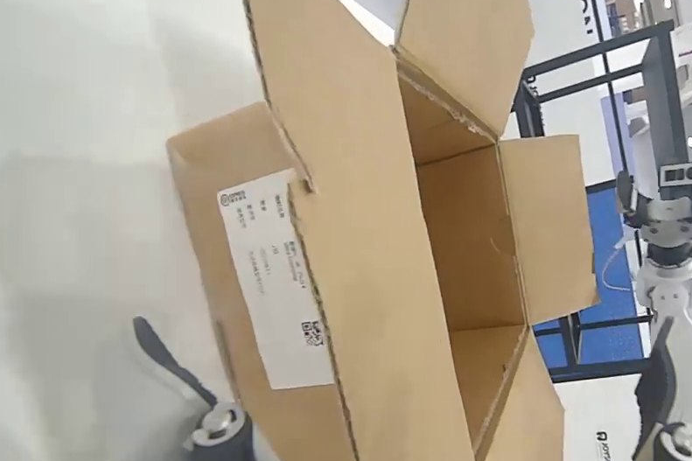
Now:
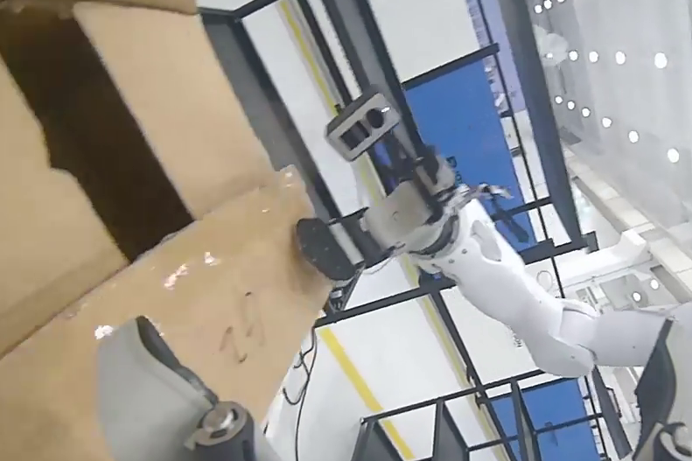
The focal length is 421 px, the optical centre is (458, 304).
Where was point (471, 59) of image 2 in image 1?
[605, 186]
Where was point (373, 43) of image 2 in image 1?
hidden
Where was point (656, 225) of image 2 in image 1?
out of view
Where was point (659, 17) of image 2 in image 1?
out of view
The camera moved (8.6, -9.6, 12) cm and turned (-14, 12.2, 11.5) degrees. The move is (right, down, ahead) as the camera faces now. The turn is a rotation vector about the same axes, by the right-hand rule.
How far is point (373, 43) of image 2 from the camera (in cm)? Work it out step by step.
Match in image 1: hidden, so can't triangulate
Depth by eye ≈ 104.6 cm
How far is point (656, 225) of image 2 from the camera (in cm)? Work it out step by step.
Match in image 1: out of view, so can't triangulate
Depth by eye ≈ 545.0 cm
